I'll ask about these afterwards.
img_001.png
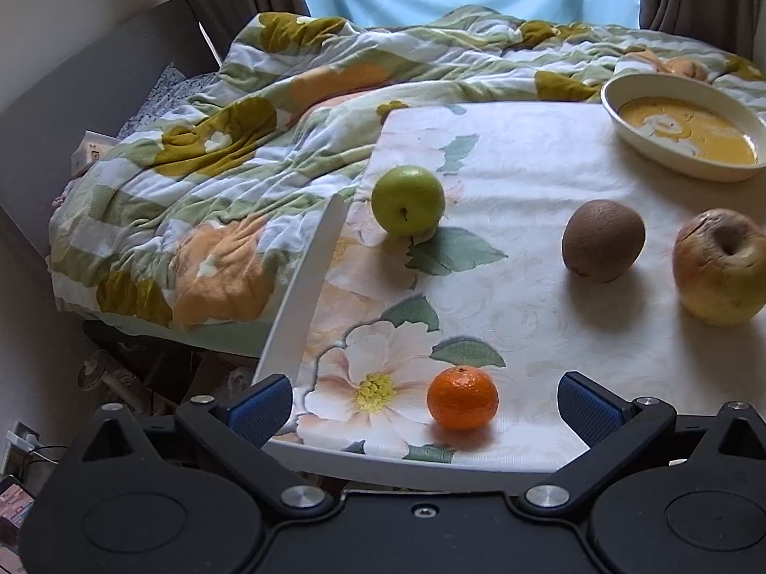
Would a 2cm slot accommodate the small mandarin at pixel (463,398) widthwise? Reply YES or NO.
NO
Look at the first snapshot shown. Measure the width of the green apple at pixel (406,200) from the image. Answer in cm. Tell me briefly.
Around 5.2cm, I'd say.
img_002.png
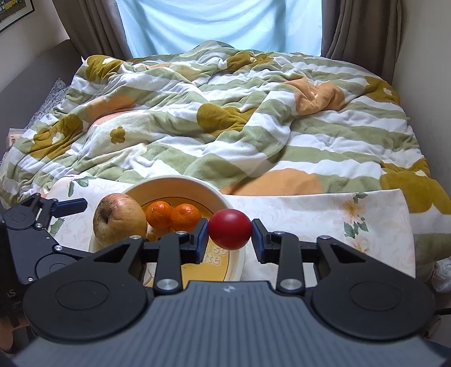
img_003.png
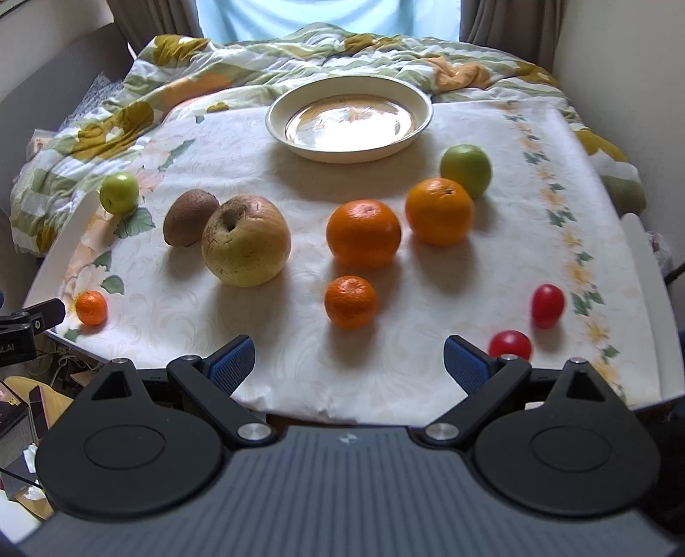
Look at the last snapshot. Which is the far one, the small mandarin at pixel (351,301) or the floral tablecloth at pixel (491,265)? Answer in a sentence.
The more distant is the floral tablecloth.
